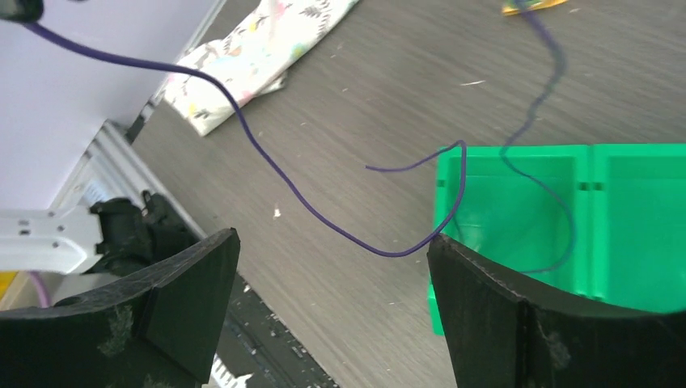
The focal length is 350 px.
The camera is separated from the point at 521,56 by 38.6 centimetres.
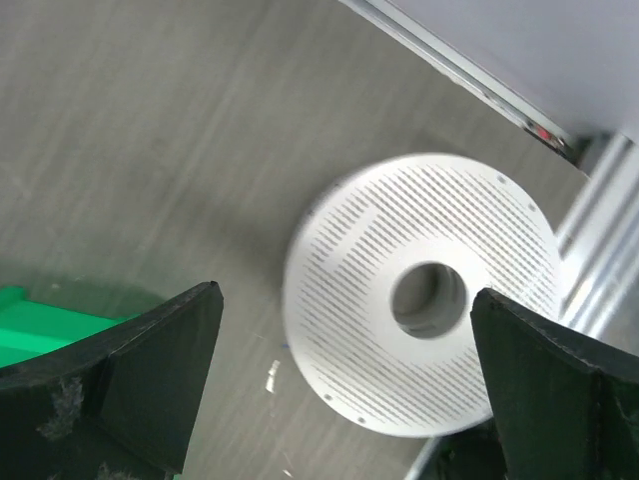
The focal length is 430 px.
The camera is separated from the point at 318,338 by 29.0 centimetres.
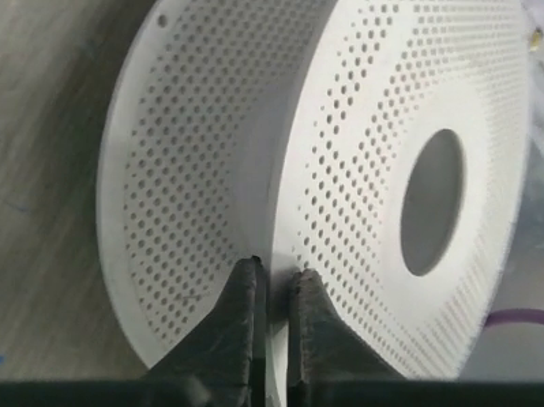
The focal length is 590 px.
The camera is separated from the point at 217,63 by 19.4 centimetres.
